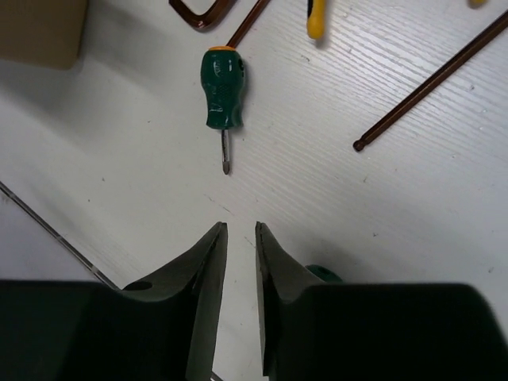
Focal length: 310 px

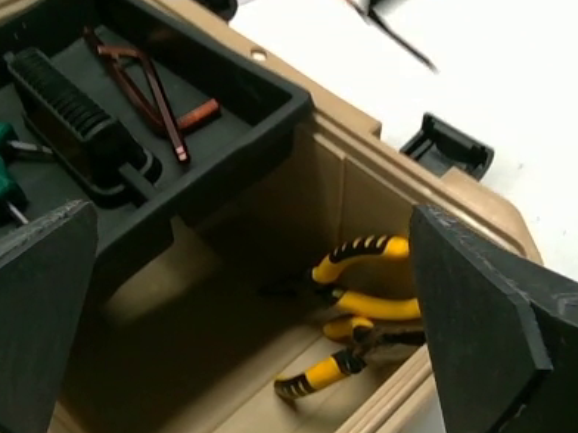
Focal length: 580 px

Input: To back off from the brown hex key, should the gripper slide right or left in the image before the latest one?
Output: Left.
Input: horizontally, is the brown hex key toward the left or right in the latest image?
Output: Left.
